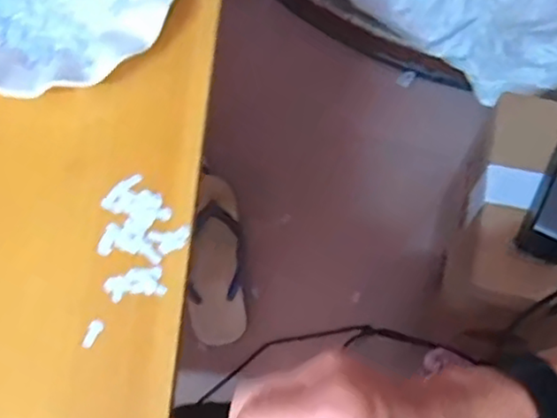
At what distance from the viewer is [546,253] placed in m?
0.62

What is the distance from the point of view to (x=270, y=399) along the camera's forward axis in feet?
0.99

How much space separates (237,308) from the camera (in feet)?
2.97

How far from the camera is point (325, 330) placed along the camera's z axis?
0.93 meters

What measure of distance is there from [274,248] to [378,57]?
0.38 m

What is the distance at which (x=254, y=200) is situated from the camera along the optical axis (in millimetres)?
968

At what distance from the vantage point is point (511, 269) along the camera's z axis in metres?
0.63

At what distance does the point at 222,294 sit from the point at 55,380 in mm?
496

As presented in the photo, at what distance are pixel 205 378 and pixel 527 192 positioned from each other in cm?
49.5

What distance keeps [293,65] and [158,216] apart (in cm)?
63.4

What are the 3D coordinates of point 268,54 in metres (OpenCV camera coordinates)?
(-0.012, -0.234, 1.012)

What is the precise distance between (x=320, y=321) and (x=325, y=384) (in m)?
0.65

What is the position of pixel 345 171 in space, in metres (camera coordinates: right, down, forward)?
(0.109, -0.057, 1.016)

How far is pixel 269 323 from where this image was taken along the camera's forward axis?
0.92m

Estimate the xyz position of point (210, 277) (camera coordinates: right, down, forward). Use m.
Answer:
(-0.092, 0.100, 0.902)

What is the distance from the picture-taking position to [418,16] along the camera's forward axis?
2.930 ft

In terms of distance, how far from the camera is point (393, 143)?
103.2cm

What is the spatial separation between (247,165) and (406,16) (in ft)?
1.02
